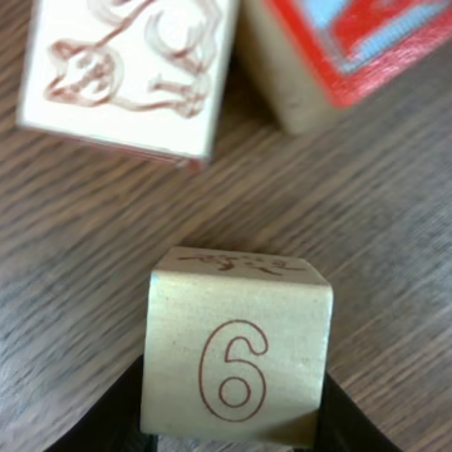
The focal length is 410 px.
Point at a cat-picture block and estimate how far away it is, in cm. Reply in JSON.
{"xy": [126, 60], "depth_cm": 6.3}
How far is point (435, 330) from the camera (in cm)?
10.3
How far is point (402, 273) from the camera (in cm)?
10.1
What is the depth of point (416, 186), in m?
0.10
